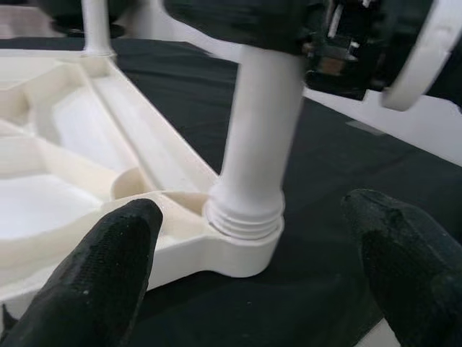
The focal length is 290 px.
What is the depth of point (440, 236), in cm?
6.6
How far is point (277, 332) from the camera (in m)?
0.190
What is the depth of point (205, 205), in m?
0.213
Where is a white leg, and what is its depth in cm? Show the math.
Location: (102, 43)
Edges: (84, 28), (108, 27)
Span in pixels = sqrt((108 - 84)^2 + (28 - 27)^2) = 24 px
True span: about 4.3 cm
Distance = focal length * true span / span in pixels = 290 * 4.3 / 24 = 52.0 cm
